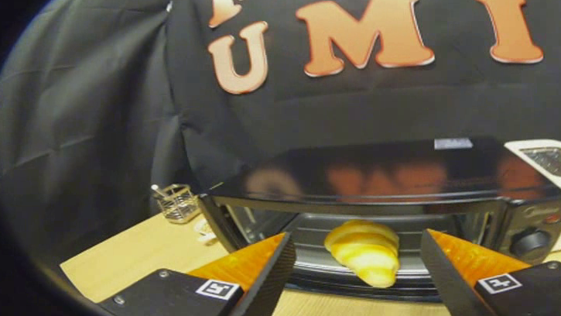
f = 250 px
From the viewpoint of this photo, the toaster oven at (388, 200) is 0.172 m away.
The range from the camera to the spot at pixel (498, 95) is 0.479 m.
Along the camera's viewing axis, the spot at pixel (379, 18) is 0.571 m out.
